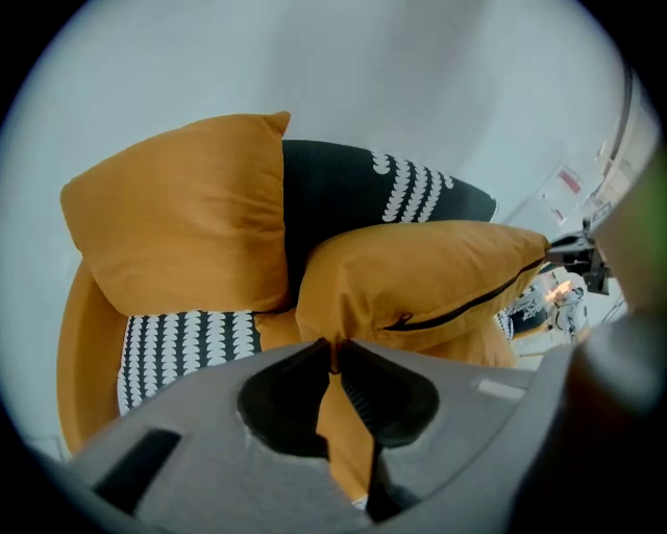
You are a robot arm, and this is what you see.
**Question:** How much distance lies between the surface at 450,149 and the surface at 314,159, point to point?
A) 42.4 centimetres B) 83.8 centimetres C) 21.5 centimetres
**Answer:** A)

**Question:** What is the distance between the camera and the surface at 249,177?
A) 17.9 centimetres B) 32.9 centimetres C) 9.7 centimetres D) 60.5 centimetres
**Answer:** A)

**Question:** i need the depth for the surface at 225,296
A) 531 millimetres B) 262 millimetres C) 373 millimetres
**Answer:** B)

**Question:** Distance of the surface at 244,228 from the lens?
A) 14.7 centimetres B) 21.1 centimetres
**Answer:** B)

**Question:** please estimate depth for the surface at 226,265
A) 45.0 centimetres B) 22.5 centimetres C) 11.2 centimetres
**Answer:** B)

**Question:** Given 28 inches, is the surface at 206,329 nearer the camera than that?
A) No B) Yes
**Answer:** B)

